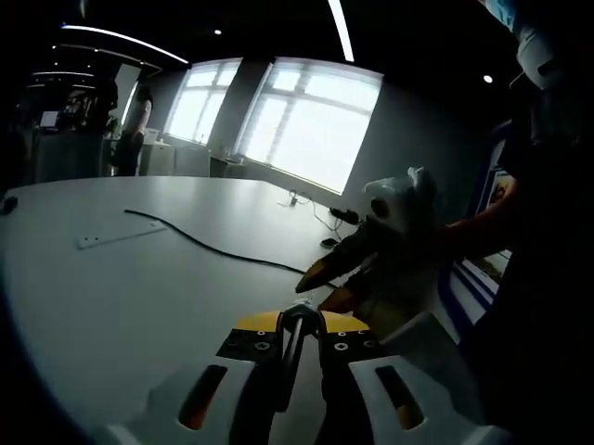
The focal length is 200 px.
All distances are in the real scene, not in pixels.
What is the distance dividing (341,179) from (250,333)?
2.332 meters

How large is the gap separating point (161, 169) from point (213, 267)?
11.236 ft

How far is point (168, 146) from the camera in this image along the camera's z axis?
8.837ft

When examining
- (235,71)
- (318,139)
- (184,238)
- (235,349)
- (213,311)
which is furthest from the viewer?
(235,71)

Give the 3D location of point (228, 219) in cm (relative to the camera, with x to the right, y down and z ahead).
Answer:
(-28.8, -2.2, 75.0)

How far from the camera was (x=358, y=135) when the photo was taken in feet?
6.903

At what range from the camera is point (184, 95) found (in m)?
3.126

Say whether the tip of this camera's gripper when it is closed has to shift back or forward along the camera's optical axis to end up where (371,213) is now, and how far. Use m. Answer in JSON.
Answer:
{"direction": "forward", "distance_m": 0.102}

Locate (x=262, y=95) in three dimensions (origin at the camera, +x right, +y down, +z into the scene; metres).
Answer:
(-0.591, -1.991, 2.495)

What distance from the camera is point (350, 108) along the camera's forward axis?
2080 mm

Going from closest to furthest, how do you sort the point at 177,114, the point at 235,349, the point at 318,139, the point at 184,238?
the point at 235,349, the point at 184,238, the point at 318,139, the point at 177,114

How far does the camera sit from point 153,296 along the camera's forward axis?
268mm

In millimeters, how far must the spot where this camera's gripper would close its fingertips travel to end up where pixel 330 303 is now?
84

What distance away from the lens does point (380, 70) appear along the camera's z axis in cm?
179.7

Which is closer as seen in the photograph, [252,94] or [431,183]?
[431,183]

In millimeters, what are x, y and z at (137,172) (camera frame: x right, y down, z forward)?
(-2952, -939, 2552)

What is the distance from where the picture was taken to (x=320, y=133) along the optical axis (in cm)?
227.8

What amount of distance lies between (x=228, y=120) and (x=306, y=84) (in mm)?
1370

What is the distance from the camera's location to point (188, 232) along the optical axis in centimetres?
53.2

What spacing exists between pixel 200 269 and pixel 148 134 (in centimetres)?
346.0

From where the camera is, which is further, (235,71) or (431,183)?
(235,71)

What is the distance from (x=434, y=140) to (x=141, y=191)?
102.35 inches

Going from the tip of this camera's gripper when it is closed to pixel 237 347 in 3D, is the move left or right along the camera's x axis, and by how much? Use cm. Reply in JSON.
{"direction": "left", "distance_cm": 3.2}

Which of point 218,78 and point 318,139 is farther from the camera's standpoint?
point 218,78

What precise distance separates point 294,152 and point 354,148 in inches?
30.39

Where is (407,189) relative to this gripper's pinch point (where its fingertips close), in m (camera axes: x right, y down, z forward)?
(0.106, -0.095, 0.062)

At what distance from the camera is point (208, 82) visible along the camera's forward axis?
285.2 centimetres
